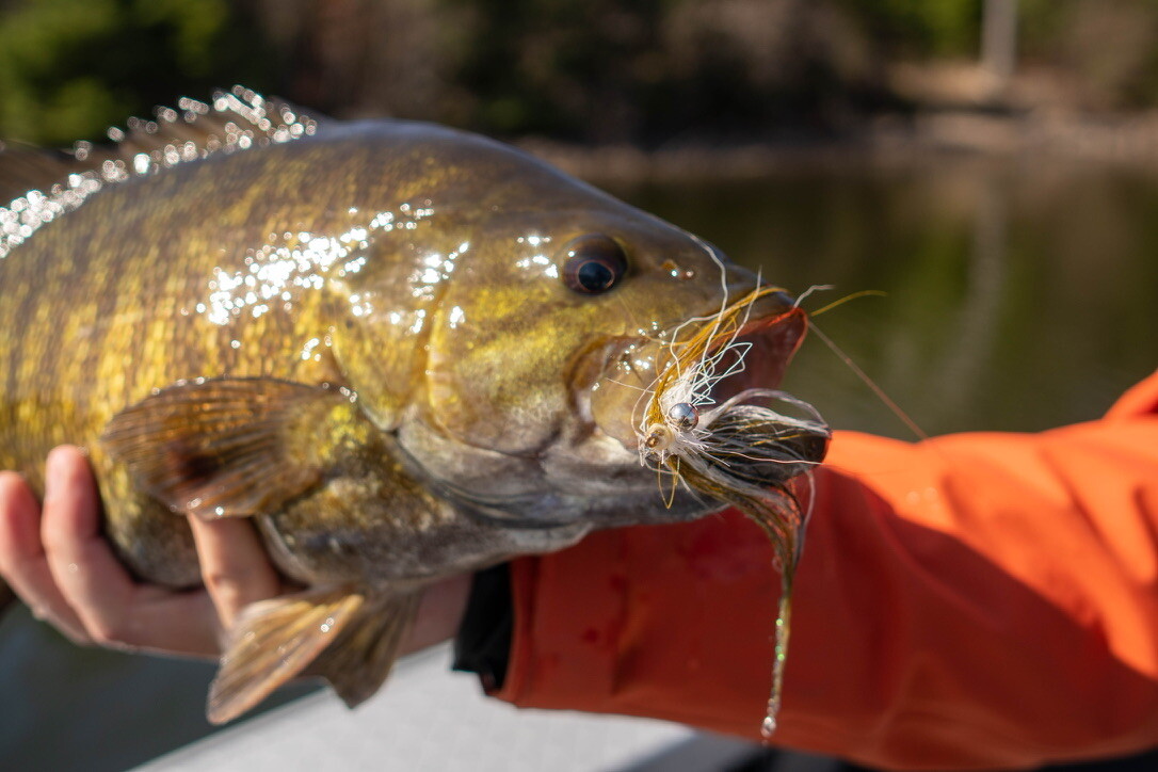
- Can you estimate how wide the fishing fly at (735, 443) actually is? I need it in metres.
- 0.048 metres
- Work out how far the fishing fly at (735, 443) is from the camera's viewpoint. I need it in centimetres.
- 38.3 centimetres
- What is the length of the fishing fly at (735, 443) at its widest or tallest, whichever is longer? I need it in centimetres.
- 11.0 centimetres
